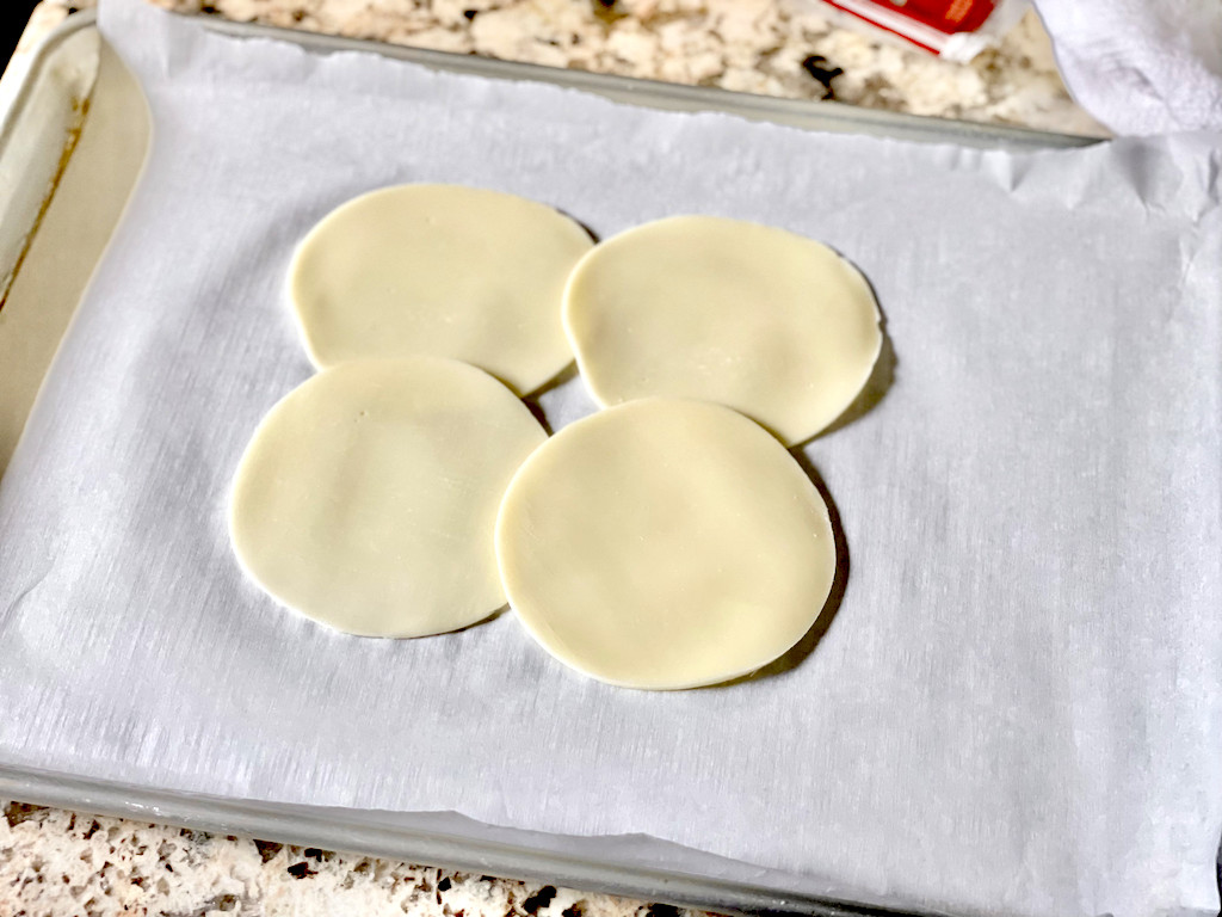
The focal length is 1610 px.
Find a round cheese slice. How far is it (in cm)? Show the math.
Location: (665, 546)
Edges: (497, 536), (833, 555)
Apparent span = sqrt((833 - 497)**2 + (555 - 536)**2) = 337 px
Physical span ~ 10.2 cm
Depth = focal length * physical span / apparent span = 1610 * 10.2 / 337 = 48.7 cm
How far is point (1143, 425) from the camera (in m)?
0.52
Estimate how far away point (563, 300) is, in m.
0.52
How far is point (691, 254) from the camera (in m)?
0.54
